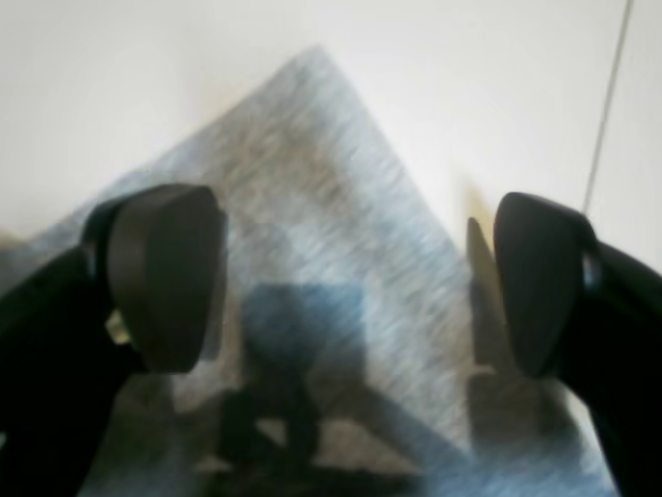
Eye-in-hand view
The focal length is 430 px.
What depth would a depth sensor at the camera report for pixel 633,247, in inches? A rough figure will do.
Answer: 6
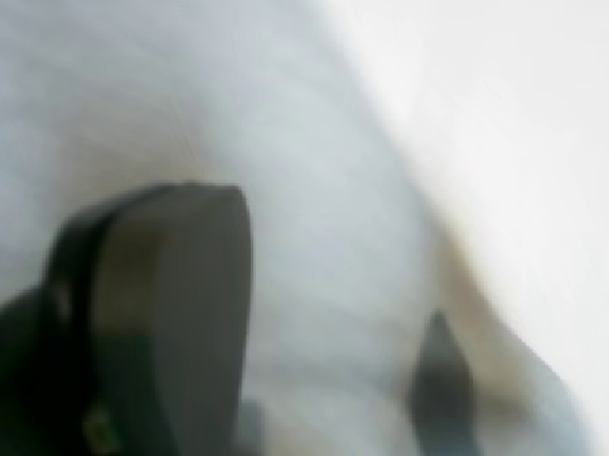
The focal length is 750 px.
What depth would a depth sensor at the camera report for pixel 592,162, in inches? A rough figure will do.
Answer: 9
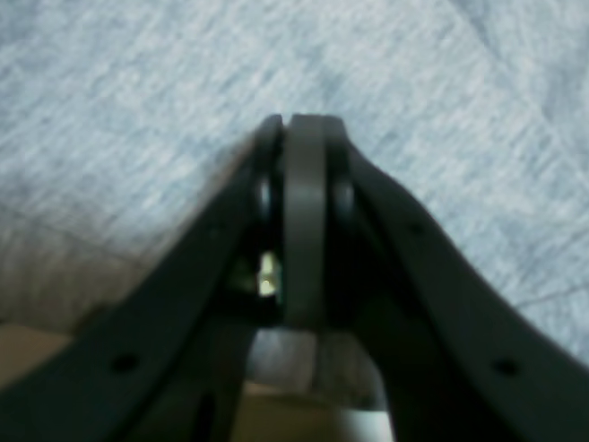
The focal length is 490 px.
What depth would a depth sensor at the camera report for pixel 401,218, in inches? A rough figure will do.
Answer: 3
